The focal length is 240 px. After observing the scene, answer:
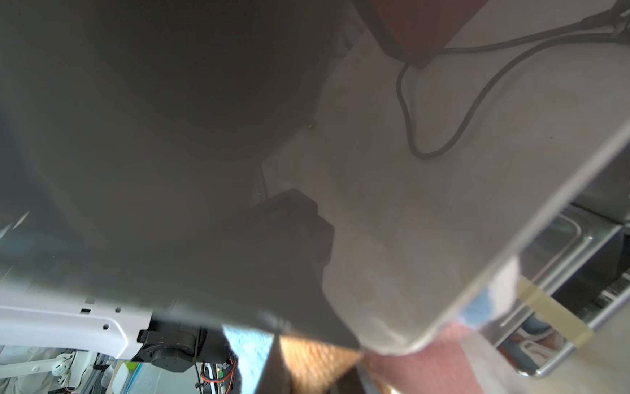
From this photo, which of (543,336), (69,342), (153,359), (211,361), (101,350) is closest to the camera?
(543,336)

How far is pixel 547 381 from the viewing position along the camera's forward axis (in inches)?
6.48

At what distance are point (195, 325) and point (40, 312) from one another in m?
0.16

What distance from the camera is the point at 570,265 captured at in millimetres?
178

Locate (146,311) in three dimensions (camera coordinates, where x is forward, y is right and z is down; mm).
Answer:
(285, -204, 129)

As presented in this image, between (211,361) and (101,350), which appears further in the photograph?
(211,361)

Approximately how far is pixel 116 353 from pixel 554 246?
0.44 m

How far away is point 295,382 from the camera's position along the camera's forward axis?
0.07 meters

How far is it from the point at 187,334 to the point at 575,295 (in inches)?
15.33

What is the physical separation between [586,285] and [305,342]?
0.21m

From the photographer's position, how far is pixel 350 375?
65 millimetres

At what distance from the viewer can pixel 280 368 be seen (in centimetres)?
6.5

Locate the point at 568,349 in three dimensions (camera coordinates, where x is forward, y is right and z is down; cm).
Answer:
(16.4, 16.2, 9.1)

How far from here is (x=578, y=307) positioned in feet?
0.55

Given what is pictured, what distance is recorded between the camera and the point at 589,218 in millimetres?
179

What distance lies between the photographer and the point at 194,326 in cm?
32.8

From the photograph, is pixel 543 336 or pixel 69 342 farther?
pixel 69 342

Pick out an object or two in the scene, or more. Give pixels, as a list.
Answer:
- cloth (434, 372)
